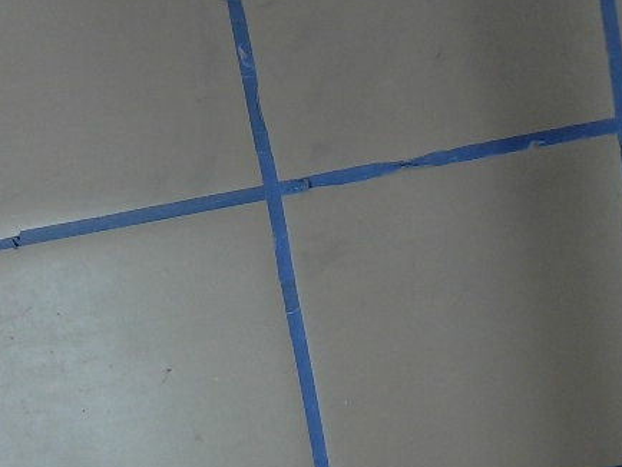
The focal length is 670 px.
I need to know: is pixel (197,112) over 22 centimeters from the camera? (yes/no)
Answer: yes
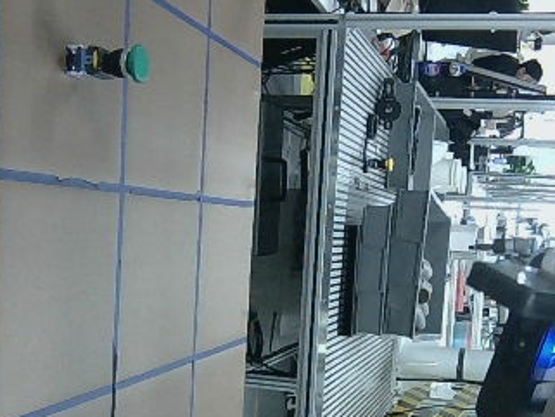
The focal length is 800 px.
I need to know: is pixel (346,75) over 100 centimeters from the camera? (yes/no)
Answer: yes
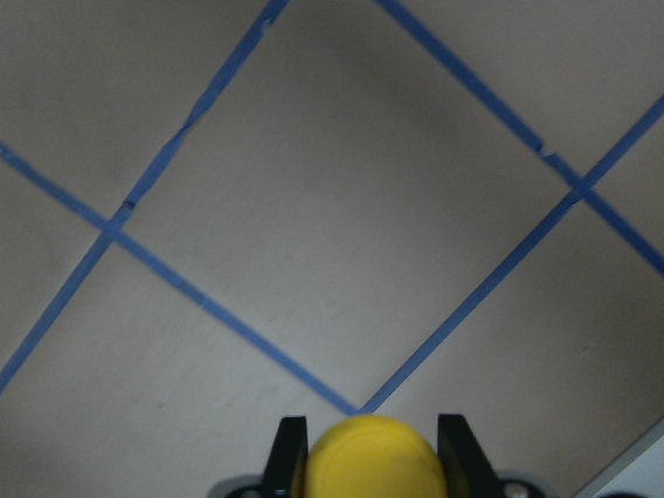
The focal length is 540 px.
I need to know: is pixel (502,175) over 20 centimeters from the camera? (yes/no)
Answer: yes
